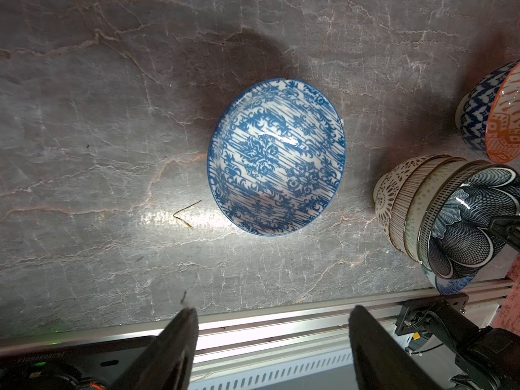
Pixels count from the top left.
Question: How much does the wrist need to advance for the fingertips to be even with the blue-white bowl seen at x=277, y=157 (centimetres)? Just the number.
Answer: 15.1

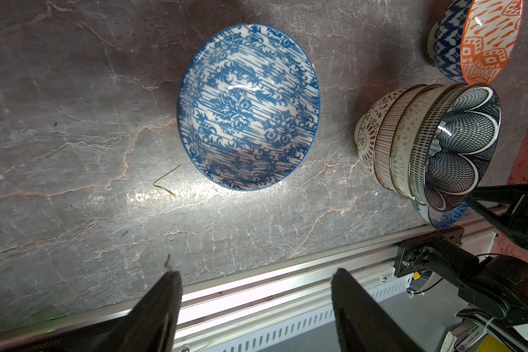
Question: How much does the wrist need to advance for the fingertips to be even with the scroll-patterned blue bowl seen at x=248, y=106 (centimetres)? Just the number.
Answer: 14.8

